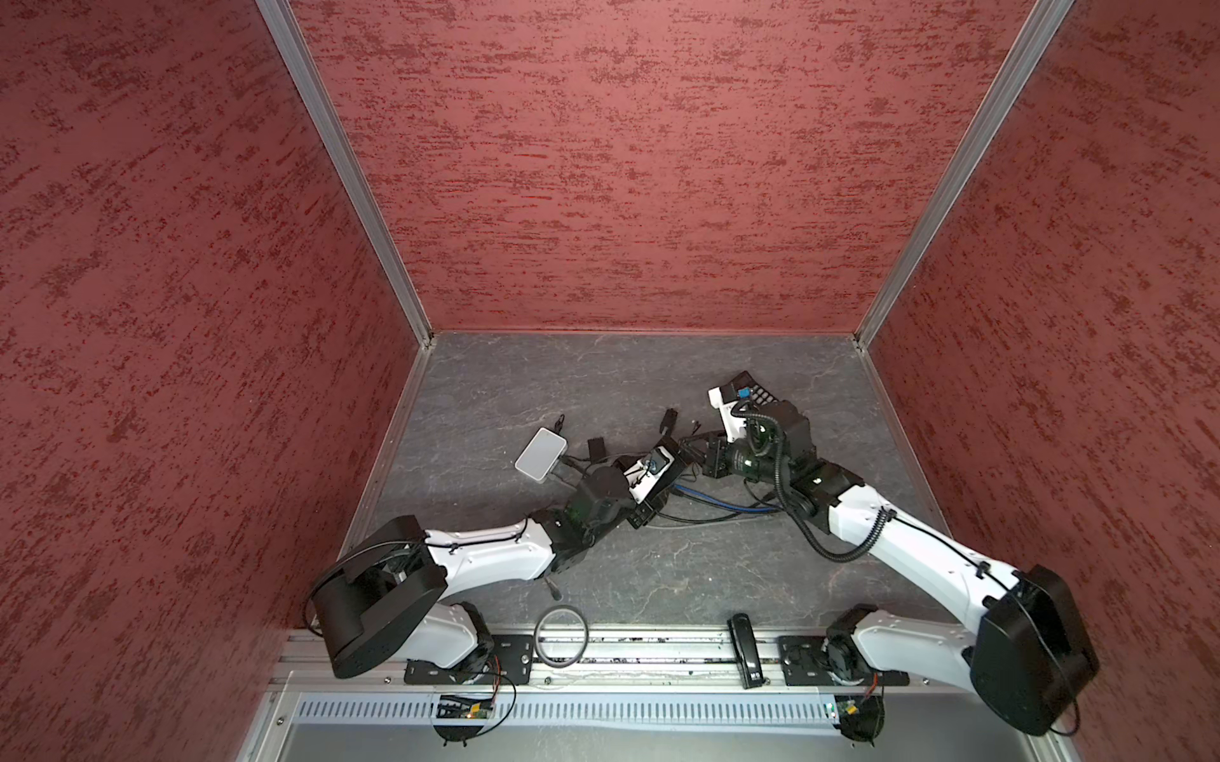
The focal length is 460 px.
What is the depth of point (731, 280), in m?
1.13
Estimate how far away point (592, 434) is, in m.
1.04
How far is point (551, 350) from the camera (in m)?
1.21
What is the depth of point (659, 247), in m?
1.06
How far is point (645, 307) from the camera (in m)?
1.20
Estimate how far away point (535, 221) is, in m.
1.01
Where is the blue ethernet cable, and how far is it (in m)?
(693, 493), 0.947 m
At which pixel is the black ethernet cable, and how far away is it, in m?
(567, 458), 0.980 m
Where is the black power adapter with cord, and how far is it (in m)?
(596, 446), 1.007 m
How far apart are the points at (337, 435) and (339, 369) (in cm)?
13.0
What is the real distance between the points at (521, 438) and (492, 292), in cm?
39.2
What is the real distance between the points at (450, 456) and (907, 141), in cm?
112.1
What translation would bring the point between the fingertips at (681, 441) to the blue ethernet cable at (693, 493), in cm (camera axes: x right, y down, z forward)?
4.3, 12.7, 14.9
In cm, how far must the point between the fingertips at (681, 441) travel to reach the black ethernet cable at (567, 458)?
29.2
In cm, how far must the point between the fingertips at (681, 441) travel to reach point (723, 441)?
10.7
